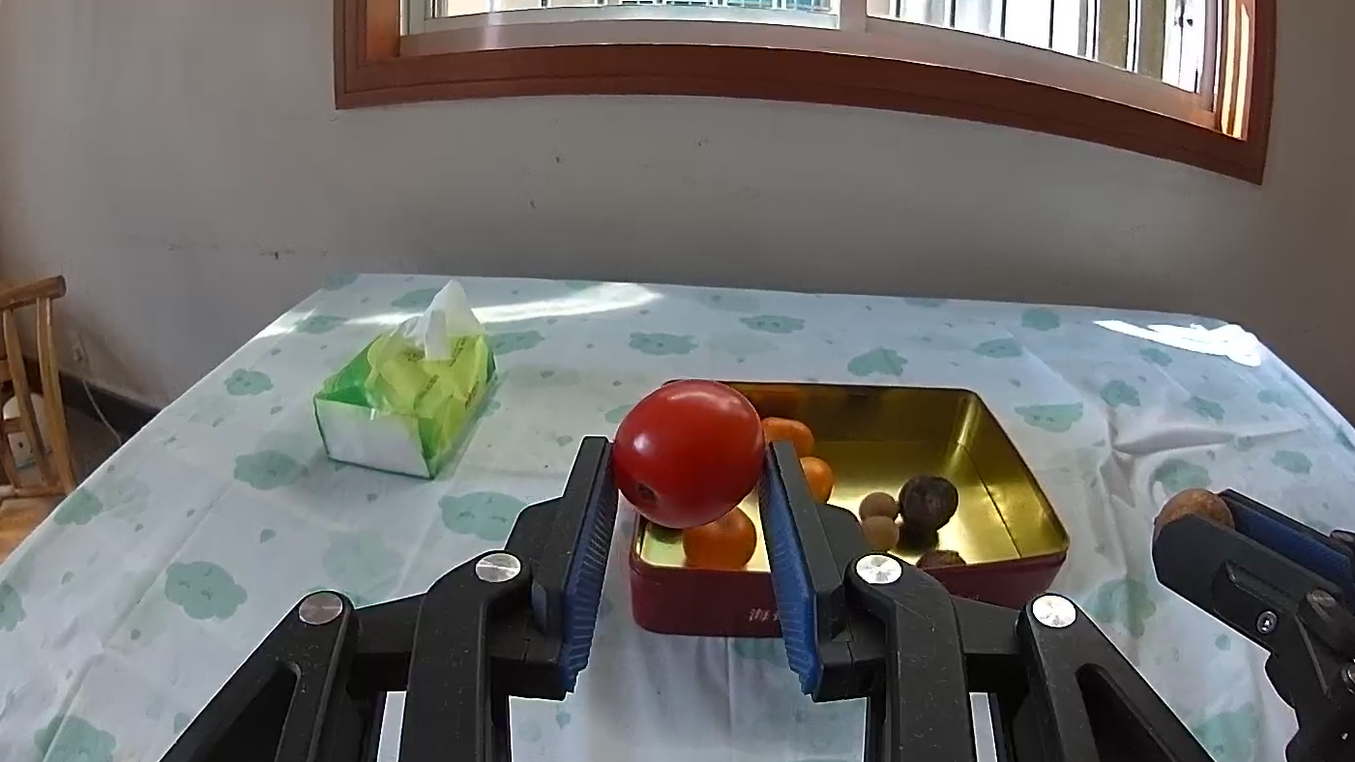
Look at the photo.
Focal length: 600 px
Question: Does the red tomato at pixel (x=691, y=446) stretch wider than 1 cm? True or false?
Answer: True

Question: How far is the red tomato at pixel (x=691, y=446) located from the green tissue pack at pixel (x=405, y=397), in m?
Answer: 0.323 m

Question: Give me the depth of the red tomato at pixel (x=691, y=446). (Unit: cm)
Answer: 10.7 cm

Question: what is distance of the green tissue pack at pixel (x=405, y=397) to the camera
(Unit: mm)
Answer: 365 mm

